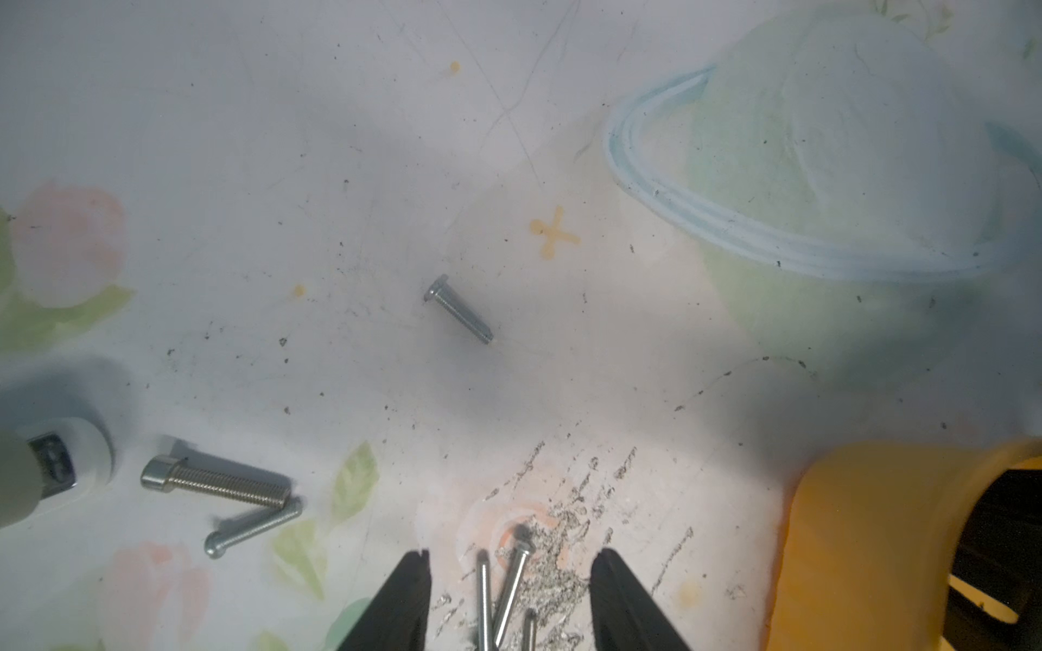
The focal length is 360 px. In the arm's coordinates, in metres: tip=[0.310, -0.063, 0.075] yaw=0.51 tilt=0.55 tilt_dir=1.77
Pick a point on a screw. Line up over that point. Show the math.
Screw: pixel (164, 476)
Going straight down, the gripper lands at: (482, 479)
Error right in the image ≈ -0.117 m
Error up in the image ≈ 0.010 m
Image right, in the arm's axes = (cos(yaw), sin(yaw)) = (cos(0.51), sin(0.51)) = (0.873, 0.488)
Image up, in the arm's axes = (-sin(yaw), cos(yaw)) = (-0.488, 0.873)
Move = error right · image right + error up · image up = -0.117 · (0.873, 0.488) + 0.010 · (-0.488, 0.873) = (-0.107, -0.048) m
New position = tip + move = (0.310, -0.063) + (-0.107, -0.048) = (0.203, -0.111) m
Length of the move = √((-0.107)² + (-0.048)²) = 0.117 m
Lined up to begin with (within 0.02 m)? 0.117 ≥ 0.02, so no
